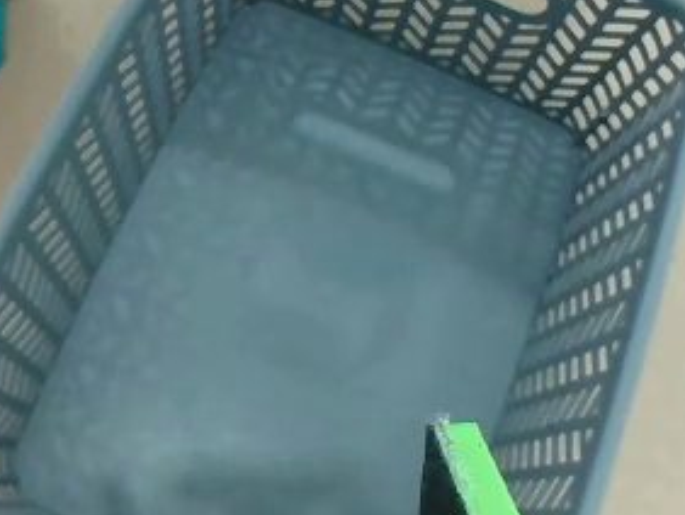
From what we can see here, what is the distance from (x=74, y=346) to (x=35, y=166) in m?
0.13

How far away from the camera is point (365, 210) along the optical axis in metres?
0.42

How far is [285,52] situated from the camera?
1.433ft

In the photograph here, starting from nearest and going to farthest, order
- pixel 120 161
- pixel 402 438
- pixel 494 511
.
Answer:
pixel 494 511 → pixel 120 161 → pixel 402 438

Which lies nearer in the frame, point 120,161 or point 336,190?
point 120,161

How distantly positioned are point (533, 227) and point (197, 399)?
0.18 m

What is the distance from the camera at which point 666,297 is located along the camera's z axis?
16.94 inches

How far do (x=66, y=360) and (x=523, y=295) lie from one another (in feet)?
0.70

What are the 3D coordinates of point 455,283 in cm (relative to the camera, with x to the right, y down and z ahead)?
(5.3, 1.2, 41.4)

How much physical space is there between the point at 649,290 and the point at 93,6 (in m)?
0.31

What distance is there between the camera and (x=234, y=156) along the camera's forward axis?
0.42m

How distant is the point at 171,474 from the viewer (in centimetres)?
37.0

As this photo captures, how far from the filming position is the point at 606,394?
11.49 inches

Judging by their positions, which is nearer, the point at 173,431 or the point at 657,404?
the point at 173,431

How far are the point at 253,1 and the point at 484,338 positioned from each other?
0.21m

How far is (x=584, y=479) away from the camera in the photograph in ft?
0.91

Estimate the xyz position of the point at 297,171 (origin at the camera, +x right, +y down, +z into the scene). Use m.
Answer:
(-0.021, -0.041, 0.419)

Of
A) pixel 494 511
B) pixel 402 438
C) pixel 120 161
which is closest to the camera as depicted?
pixel 494 511

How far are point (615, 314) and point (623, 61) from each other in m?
0.13

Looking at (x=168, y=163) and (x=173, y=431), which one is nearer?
(x=173, y=431)

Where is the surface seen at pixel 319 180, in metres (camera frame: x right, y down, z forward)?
(-0.011, -0.036, 0.419)

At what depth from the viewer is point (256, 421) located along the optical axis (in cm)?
38.3

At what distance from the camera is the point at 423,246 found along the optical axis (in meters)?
0.42
